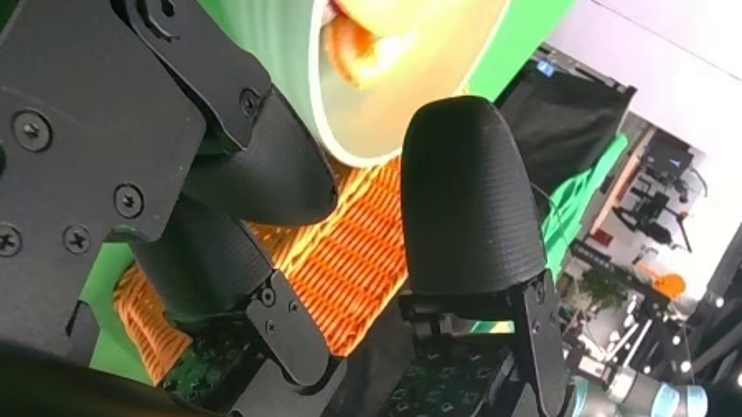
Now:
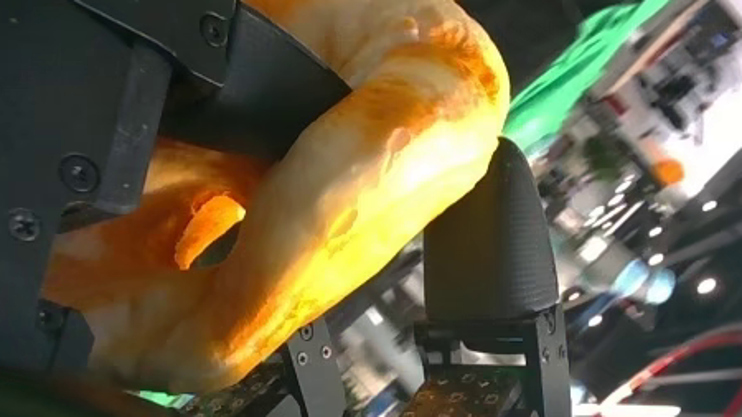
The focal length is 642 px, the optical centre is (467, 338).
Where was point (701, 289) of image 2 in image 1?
[739, 383]
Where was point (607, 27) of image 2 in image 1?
[573, 194]
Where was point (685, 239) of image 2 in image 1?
[707, 341]
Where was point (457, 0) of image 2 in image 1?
hidden
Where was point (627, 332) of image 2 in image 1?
out of view
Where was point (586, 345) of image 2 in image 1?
out of view
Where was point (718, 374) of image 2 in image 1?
out of view
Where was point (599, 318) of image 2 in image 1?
out of view
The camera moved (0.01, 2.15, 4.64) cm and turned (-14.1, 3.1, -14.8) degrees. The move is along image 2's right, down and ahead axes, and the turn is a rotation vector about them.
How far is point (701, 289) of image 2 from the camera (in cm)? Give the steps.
In image 1: (739, 383)
Lens distortion: small
Corrected for the turn = (739, 383) rotated by (14.1, -3.1, 14.8) degrees = (699, 289)
Disparity in x = 699 − 701 = -2 px, too small to triangulate
Depth by eye ≈ 614.7 cm
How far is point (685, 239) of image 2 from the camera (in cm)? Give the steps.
In image 1: (707, 341)
Lens distortion: small
Corrected for the turn = (707, 341) rotated by (14.1, -3.1, 14.8) degrees = (684, 241)
Disparity in y = 241 − 239 = 2 px, too small to triangulate
Depth by eye ≈ 613.9 cm
